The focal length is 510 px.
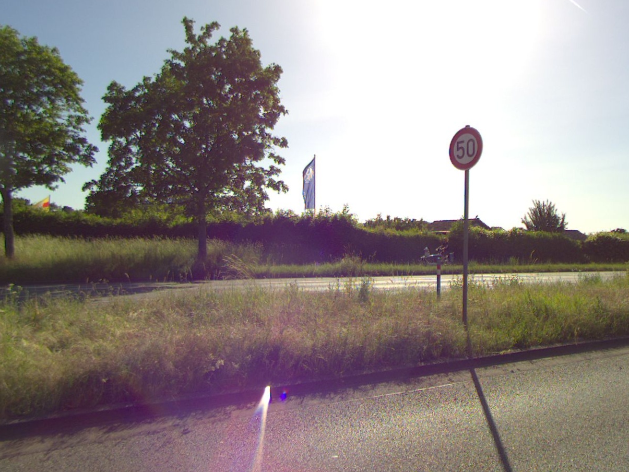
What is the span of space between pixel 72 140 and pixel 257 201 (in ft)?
35.6

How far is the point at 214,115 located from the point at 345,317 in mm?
18127

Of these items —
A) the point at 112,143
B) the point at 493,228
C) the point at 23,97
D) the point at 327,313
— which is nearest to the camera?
the point at 327,313

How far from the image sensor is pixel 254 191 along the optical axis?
29172mm

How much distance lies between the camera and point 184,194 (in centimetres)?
2842

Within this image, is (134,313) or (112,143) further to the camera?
(112,143)

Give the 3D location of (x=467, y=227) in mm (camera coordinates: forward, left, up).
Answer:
(37766, -11398, 601)

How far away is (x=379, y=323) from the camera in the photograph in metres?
6.32

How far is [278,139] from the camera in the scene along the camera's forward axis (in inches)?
1056

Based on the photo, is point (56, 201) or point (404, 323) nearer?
point (404, 323)

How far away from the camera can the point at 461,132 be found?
7.38 metres

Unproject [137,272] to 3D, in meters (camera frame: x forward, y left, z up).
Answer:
(19.75, 6.73, -1.34)

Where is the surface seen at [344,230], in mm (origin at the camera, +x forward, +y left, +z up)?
(32121, -1885, 330)

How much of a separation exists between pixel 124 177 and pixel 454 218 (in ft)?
76.0

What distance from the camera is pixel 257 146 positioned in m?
24.0

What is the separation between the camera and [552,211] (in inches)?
1851

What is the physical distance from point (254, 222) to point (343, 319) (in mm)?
28948

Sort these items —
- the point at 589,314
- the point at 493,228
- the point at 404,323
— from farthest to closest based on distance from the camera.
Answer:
the point at 493,228 > the point at 589,314 > the point at 404,323

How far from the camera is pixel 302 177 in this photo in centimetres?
4164

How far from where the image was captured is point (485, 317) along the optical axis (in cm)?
767

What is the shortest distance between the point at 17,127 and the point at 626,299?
22.5 metres

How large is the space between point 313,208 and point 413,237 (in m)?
7.18

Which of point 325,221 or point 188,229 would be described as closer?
point 325,221
